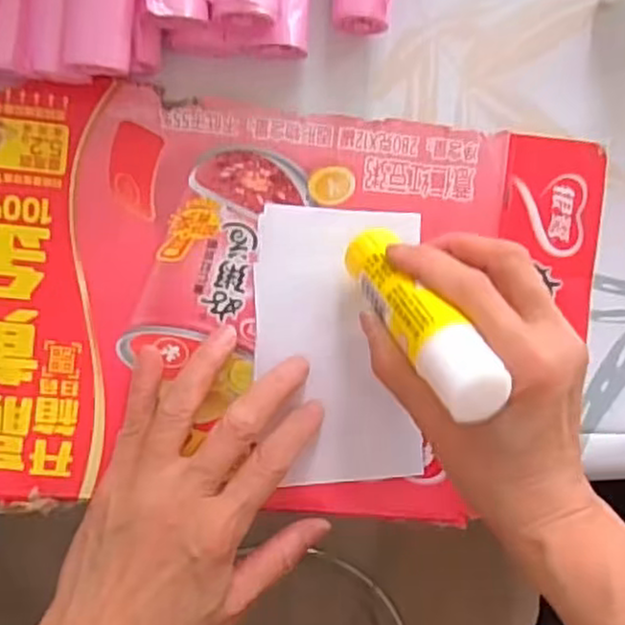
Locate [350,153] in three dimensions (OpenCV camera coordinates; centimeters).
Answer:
(1.9, -8.0, 36.6)

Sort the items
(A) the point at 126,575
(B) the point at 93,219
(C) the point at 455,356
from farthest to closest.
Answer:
1. (B) the point at 93,219
2. (A) the point at 126,575
3. (C) the point at 455,356

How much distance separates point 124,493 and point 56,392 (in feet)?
0.21

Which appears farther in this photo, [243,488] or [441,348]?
[243,488]

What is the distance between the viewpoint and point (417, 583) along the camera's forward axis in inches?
34.41

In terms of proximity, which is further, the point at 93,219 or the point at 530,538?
the point at 93,219

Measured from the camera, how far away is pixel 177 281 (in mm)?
362

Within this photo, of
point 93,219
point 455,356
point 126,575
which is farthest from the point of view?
point 93,219

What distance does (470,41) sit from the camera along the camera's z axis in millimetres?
372

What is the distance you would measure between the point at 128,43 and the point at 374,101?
0.405 feet

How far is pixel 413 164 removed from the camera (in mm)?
369

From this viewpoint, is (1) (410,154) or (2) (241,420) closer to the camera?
(2) (241,420)

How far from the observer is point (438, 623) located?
2.861ft

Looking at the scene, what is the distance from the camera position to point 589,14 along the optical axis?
1.232ft

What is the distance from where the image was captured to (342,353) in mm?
372

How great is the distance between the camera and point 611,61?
37.9cm

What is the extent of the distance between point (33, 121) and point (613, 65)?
0.969 feet

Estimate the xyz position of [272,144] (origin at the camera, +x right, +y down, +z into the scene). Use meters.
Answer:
(-0.020, -0.084, 0.362)

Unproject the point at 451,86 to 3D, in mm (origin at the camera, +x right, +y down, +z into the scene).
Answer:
(72, -116, 372)

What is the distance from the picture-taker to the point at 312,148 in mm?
364

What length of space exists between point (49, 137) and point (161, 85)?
0.06 m

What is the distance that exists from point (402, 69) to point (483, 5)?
5.4cm
